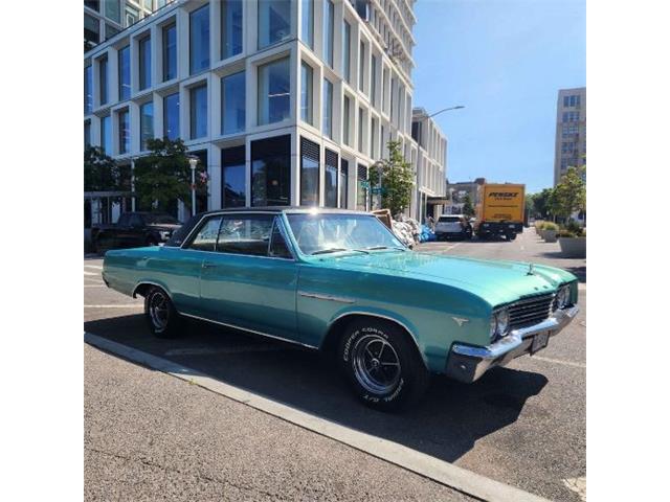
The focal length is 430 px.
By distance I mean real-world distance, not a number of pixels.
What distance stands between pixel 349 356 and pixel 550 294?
5.51ft

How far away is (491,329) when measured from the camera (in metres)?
2.76

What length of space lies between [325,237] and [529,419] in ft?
7.52

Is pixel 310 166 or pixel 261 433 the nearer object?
pixel 261 433

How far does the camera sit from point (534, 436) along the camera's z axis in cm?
296

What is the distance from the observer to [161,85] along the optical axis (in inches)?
1004

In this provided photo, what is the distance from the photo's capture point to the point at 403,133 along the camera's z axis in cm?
3941

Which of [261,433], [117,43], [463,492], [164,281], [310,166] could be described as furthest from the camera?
[117,43]

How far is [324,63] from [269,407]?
21723 mm

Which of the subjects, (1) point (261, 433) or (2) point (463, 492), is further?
(1) point (261, 433)

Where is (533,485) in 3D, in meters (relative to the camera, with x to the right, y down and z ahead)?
(1.12, 1.33, 2.41)

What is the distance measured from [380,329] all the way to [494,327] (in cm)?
82

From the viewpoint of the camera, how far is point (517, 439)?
9.57ft

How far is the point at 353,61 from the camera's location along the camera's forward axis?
2648 cm

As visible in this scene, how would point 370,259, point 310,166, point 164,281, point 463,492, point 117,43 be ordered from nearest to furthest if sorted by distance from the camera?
1. point 463,492
2. point 370,259
3. point 164,281
4. point 310,166
5. point 117,43

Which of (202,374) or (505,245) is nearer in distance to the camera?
(202,374)

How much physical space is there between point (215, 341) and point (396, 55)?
4188 cm

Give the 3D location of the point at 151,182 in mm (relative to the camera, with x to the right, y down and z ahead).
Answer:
(-8641, -3225, 20109)

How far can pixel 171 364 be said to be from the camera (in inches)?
164

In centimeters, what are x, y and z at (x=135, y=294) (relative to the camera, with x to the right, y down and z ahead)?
(-257, 56, 551)

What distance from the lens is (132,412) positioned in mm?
3186

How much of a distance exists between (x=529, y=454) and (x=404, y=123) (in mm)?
39884

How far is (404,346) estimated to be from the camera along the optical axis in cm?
311
